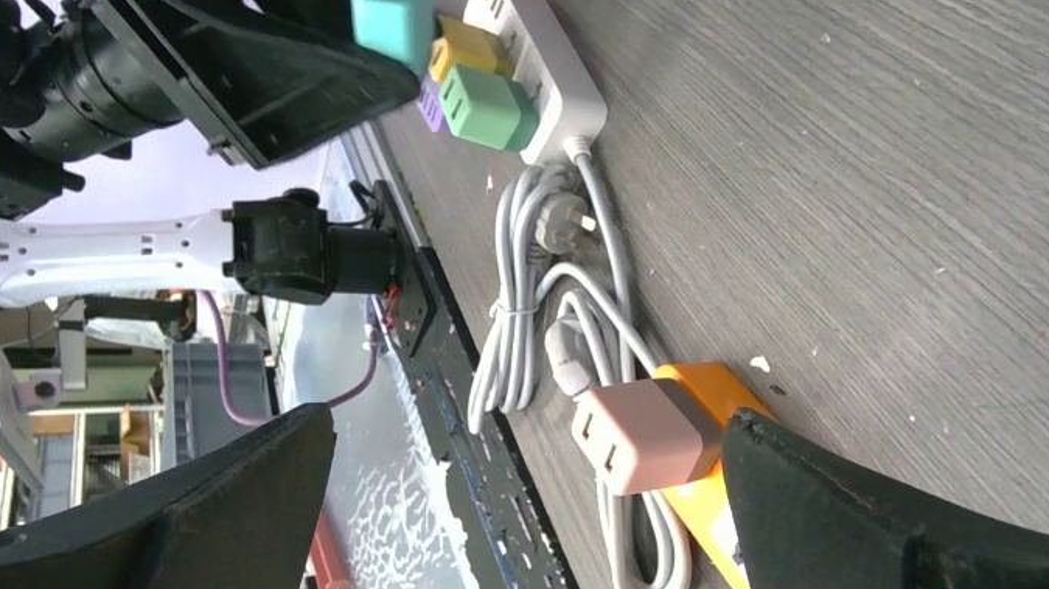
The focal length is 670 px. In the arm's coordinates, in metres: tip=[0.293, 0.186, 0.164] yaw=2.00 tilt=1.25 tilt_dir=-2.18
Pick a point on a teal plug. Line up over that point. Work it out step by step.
Teal plug: at (409, 27)
Where the gripper would land: (894, 411)
Error right in the picture ≈ -0.115 m
Error up in the picture ≈ 0.153 m
Picture right, in the arm's axes = (cos(yaw), sin(yaw)) = (cos(2.00), sin(2.00)) = (-0.416, 0.909)
Picture up, in the arm's axes = (-sin(yaw), cos(yaw)) = (-0.909, -0.416)
Move = error right * picture right + error up * picture up = -0.115 * (-0.416, 0.909) + 0.153 * (-0.909, -0.416) = (-0.091, -0.168) m
Target = tip + move = (0.293, 0.186) + (-0.091, -0.168) = (0.202, 0.018) m
Distance to move = sqrt((-0.091)^2 + (-0.168)^2) = 0.191 m
Lined up before moving (within 0.02 m)? 0.191 >= 0.02, so no
